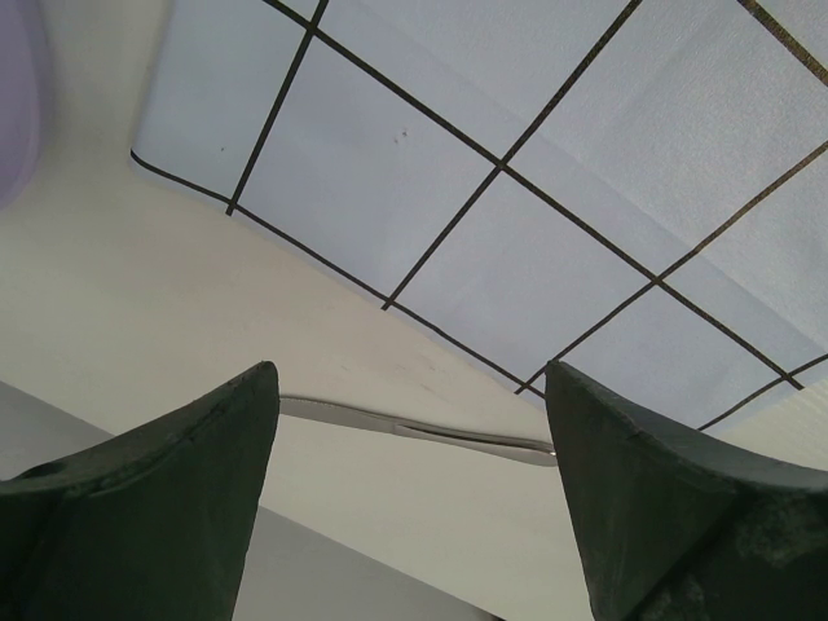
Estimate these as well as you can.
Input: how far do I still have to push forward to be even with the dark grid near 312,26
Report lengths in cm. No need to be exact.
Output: 11 cm forward.
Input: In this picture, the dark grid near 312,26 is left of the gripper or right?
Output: Left, no doubt.
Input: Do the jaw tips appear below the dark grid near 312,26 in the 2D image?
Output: Yes.
